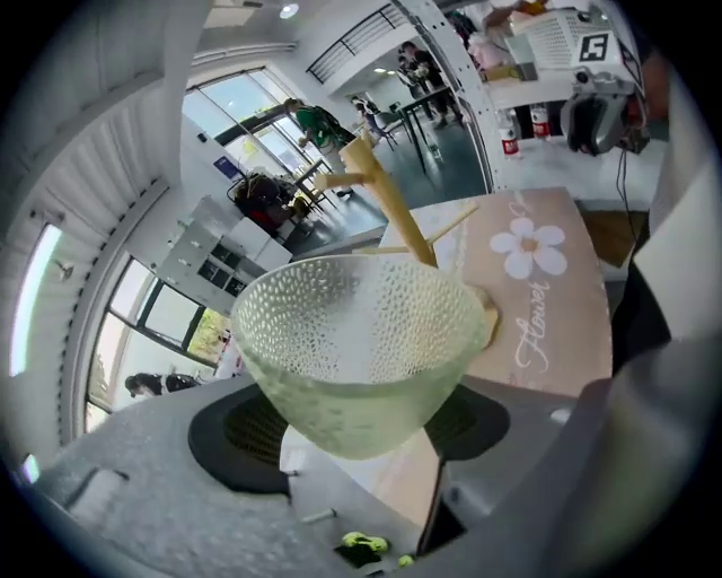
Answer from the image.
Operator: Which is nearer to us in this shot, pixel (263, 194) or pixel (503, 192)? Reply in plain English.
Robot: It looks like pixel (503, 192) is nearer.
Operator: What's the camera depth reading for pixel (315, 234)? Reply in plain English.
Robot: Close to 2.83 m.
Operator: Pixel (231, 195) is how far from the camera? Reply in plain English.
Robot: Approximately 2.37 m.
